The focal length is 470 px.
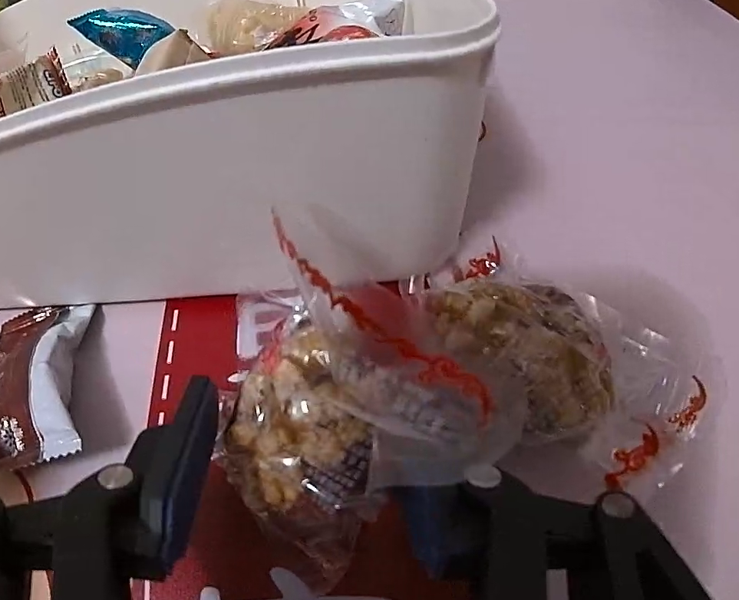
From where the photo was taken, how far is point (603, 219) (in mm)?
168

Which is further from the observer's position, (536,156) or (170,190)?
(536,156)

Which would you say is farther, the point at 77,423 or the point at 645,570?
the point at 77,423

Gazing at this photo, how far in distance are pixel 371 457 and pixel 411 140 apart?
6.9 centimetres

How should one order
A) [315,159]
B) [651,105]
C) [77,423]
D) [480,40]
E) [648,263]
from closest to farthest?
[480,40] < [315,159] < [77,423] < [648,263] < [651,105]

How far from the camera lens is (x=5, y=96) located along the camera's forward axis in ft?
0.46

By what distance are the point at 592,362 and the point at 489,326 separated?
0.03 metres

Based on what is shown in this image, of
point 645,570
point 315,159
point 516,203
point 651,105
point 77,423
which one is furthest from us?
point 651,105

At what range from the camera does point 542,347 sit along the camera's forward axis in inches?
4.32

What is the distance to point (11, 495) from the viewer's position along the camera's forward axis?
11.3cm

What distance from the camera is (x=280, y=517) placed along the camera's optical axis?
0.323ft

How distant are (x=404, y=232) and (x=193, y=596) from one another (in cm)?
11.6

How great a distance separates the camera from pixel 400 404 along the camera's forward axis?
0.317 feet

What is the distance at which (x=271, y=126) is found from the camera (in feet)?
0.31

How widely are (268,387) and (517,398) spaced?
0.06 m

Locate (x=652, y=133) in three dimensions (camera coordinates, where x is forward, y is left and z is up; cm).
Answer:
(20.0, -15.1, 8.1)

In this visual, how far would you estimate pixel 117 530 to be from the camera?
2.52 inches

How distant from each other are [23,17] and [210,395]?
0.35m

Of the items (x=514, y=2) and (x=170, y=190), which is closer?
(x=170, y=190)

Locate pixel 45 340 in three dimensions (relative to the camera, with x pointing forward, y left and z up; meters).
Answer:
(0.130, 0.108, -0.016)

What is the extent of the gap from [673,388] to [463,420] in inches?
3.25

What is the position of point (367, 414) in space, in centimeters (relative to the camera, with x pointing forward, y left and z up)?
(9.6, 0.0, -2.4)

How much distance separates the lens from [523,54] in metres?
0.25
